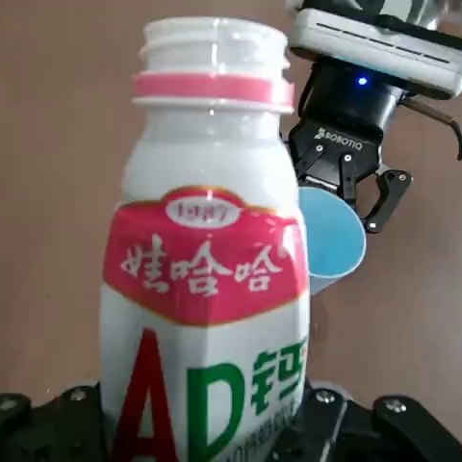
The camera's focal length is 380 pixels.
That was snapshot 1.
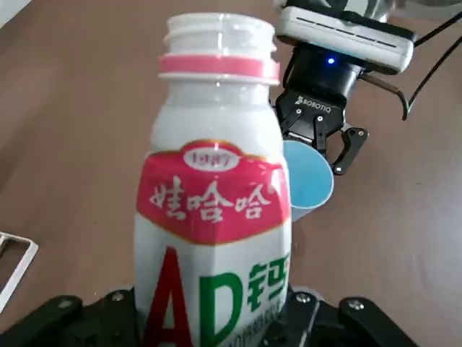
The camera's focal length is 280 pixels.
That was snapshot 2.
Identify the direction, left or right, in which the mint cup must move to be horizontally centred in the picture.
Left.
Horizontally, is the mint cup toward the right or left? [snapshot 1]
Right.
